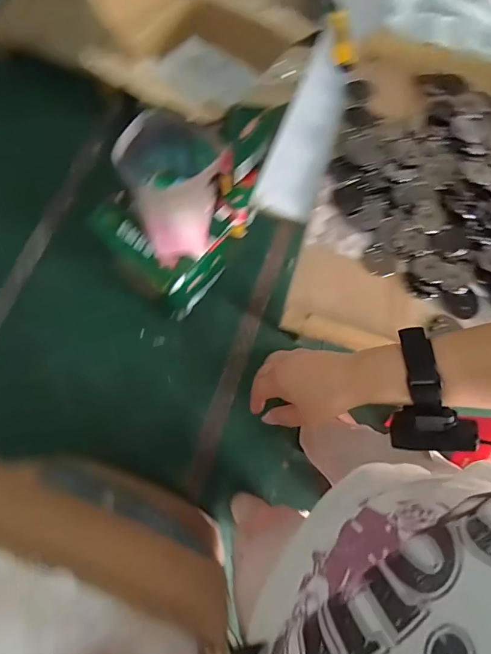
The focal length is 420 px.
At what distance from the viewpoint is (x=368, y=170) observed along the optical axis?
70.3 centimetres

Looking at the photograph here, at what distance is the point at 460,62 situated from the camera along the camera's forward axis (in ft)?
2.484

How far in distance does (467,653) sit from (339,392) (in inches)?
8.47

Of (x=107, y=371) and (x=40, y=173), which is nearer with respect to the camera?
(x=107, y=371)

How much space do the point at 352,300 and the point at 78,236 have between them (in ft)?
3.161

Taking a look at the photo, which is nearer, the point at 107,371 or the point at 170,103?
the point at 170,103

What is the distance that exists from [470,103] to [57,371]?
1.223 meters

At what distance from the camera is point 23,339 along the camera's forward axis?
125.9 centimetres

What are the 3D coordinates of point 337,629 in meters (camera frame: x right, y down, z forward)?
(0.045, 0.149, 0.215)

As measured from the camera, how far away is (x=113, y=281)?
130.8 centimetres

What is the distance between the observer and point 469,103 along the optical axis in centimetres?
78.5

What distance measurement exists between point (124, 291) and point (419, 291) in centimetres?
92.6

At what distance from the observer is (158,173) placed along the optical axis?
1.063 m

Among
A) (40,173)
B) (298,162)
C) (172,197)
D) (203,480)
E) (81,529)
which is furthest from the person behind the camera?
(40,173)

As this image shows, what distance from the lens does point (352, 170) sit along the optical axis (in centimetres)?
70.9

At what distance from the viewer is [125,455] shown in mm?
1168

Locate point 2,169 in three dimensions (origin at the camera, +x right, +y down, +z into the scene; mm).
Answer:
(-1093, -708, 1857)

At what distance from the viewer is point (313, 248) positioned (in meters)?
0.666

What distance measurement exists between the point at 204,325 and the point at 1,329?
2.029 feet

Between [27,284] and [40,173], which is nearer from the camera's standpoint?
[27,284]

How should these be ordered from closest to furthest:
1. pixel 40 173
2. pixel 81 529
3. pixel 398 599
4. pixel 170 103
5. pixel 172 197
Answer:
pixel 398 599 → pixel 81 529 → pixel 170 103 → pixel 172 197 → pixel 40 173

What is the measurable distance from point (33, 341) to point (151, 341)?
1.134 feet

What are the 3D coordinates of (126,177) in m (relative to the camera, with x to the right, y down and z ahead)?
(-0.288, -0.362, 1.005)
